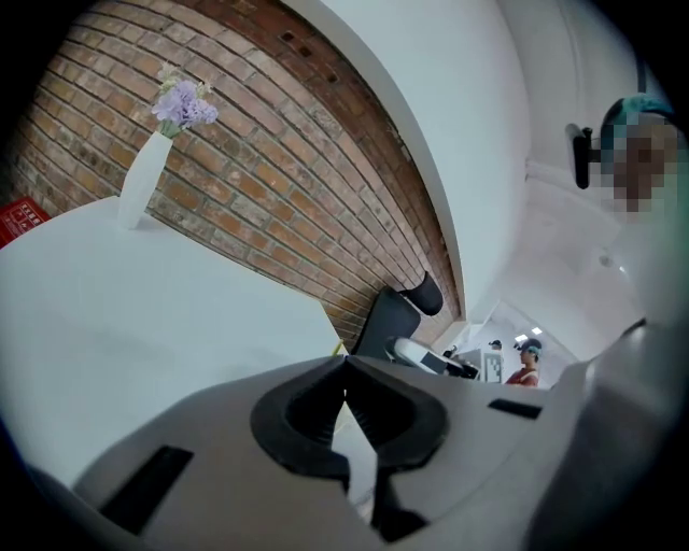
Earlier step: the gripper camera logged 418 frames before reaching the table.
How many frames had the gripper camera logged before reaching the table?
It had logged 418 frames before reaching the table.
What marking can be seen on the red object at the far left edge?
It has lines of pale writing on it.
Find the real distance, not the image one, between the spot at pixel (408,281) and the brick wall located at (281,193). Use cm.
87.9 centimetres.
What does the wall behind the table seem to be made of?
Bricks and mortar
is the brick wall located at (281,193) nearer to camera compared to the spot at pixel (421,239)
Yes.
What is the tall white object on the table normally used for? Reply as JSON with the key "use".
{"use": "holding flowers"}
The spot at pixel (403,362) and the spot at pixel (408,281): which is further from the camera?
The spot at pixel (408,281).
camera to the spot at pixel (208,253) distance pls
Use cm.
39.4 centimetres.
